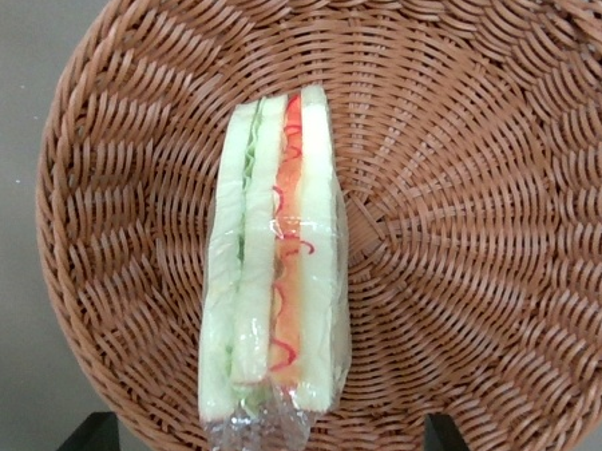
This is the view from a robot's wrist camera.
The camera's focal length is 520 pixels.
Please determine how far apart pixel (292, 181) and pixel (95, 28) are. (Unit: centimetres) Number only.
10.9

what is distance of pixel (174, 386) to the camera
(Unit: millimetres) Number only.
279

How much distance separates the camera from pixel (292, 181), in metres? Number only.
0.210

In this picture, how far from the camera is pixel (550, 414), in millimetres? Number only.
242

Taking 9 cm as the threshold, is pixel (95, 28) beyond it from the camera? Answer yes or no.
Yes.

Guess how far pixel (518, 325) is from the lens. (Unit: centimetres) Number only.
27.3

